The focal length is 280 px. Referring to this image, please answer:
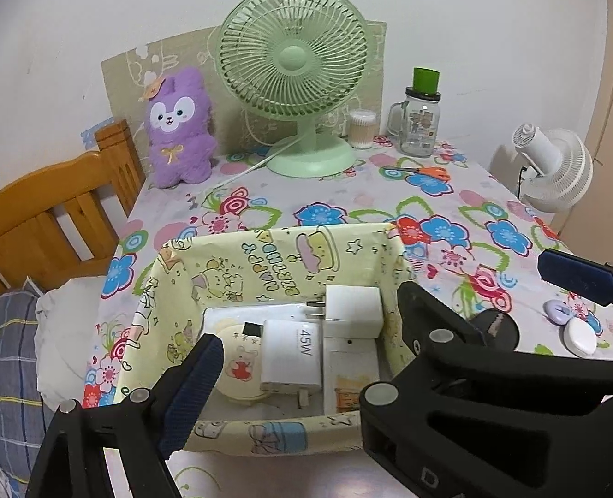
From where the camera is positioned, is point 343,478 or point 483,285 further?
point 483,285

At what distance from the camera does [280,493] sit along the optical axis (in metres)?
0.15

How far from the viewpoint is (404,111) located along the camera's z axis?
1.600ft

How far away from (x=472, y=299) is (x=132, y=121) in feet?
2.18

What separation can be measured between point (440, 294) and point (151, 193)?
51.6cm

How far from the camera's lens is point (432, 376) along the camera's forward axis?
2.45 inches

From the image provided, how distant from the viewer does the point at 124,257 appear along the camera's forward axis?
1.159ft

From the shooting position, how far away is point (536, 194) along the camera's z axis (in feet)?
2.03

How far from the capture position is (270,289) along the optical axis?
0.25 m

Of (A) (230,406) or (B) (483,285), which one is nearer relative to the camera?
(A) (230,406)

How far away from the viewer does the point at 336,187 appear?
447 mm

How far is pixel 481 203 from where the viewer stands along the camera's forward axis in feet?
1.34

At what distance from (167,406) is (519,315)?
338 millimetres

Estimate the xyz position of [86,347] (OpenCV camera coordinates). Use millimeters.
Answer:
(-332, 142, 311)

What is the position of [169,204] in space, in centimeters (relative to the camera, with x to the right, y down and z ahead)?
(-23.6, -7.8, 44.5)

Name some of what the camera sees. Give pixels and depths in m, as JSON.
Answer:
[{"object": "white charger", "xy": [292, 355], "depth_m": 0.206}, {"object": "yellow box", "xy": [270, 261], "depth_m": 0.234}]

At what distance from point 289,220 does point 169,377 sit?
312 mm

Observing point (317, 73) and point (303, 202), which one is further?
point (303, 202)
